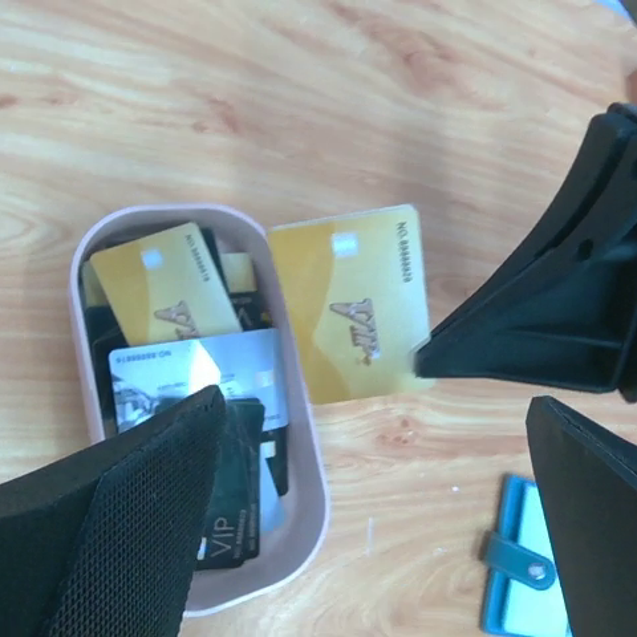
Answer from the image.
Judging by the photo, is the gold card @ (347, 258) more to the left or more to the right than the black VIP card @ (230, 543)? right
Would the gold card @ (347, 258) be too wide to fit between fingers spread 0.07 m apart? no
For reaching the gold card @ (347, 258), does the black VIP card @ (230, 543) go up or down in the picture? up
